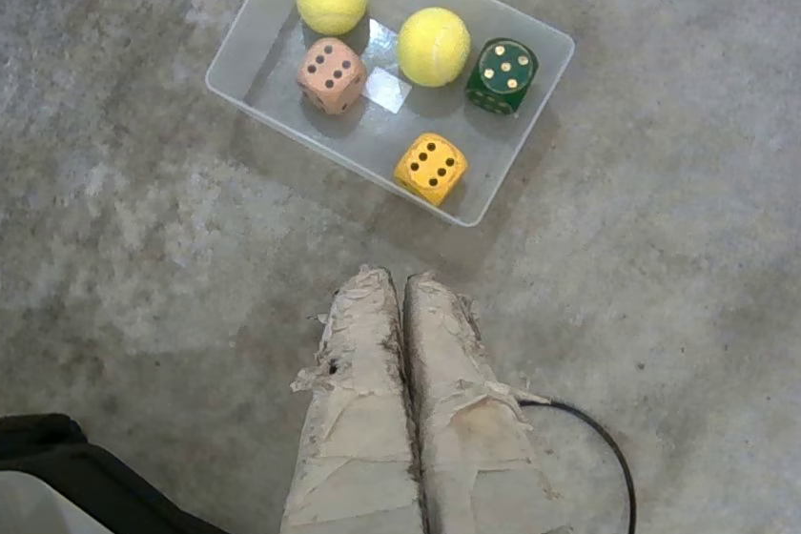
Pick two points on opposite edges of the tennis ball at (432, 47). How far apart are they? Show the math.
True size ~ 6.3 cm
Edges: (398, 47), (469, 47)
Size in the image = 469 - 398 = 71 px
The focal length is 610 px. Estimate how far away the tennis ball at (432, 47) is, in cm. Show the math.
Distance = focal length * true size / size in the image = 610 * 6.3 / 71 = 54.1 cm
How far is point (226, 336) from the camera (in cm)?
60.8
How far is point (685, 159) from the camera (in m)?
0.57
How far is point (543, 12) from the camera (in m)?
0.58
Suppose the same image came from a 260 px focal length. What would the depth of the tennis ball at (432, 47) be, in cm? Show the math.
Distance = focal length * true size / size in the image = 260 * 6.3 / 71 = 23.1 cm
